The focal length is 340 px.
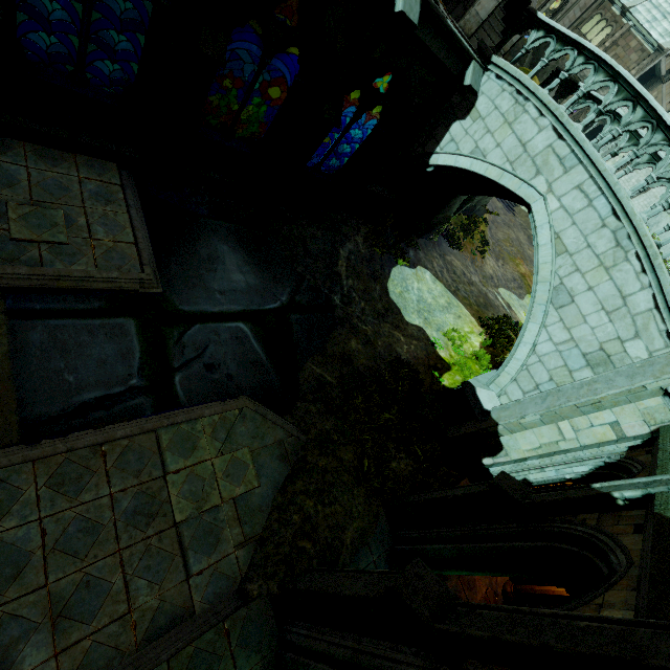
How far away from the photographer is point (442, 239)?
18.9 metres

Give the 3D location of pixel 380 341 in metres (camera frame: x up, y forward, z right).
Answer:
(-0.23, 11.31, 1.54)

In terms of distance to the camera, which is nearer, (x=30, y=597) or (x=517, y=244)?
(x=30, y=597)

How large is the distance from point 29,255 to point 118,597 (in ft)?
18.6

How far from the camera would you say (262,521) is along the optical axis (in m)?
6.29

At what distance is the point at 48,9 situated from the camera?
13.2 m

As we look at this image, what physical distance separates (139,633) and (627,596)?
6023mm

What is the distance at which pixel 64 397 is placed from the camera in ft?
18.1

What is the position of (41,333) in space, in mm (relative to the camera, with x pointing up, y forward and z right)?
(27, 5707, -5003)

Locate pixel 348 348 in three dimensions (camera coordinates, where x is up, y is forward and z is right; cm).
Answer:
(-40, 1030, 40)

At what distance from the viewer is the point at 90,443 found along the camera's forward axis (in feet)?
17.0

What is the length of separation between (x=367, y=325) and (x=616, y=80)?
847 centimetres

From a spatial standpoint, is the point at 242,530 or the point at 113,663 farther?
the point at 242,530

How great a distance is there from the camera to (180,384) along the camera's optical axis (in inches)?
267

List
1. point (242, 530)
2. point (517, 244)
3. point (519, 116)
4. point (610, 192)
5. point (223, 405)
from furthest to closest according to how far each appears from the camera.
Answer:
point (517, 244), point (519, 116), point (610, 192), point (223, 405), point (242, 530)

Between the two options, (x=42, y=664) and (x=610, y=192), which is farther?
(x=610, y=192)

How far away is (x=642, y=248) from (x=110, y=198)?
457 inches

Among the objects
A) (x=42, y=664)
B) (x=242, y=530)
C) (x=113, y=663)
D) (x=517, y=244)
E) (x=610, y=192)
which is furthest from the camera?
(x=517, y=244)

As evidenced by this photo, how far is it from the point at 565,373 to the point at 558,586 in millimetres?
5043

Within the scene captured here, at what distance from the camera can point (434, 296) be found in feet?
49.0

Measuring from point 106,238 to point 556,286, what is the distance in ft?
34.2

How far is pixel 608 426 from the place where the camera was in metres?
7.73

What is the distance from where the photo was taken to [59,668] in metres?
4.09
